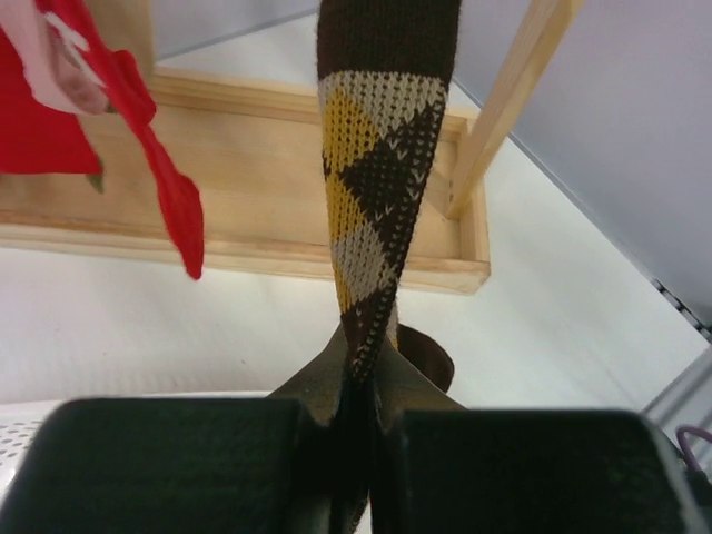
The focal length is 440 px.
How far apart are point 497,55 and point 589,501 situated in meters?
0.71

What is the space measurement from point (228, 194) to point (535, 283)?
372mm

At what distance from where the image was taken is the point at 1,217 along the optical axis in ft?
1.33

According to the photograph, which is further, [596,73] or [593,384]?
[596,73]

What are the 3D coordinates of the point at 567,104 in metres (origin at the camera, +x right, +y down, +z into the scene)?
(0.274, -0.220, 0.577)

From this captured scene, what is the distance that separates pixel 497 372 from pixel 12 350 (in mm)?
473

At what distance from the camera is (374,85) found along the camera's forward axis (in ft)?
0.26

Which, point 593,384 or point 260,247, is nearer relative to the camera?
point 260,247

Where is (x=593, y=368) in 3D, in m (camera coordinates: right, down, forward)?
(0.251, 0.108, 0.470)

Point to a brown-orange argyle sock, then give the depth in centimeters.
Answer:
[375,167], 8.2 centimeters

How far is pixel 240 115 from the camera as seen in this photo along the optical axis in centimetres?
55.9

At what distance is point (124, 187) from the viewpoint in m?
0.49

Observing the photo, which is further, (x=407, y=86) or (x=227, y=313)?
(x=227, y=313)

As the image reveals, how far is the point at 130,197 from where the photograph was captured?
1.598 ft

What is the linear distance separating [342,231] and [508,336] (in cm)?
42.6

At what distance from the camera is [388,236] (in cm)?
8.4

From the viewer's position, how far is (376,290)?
88 millimetres

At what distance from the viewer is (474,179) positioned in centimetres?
46.0
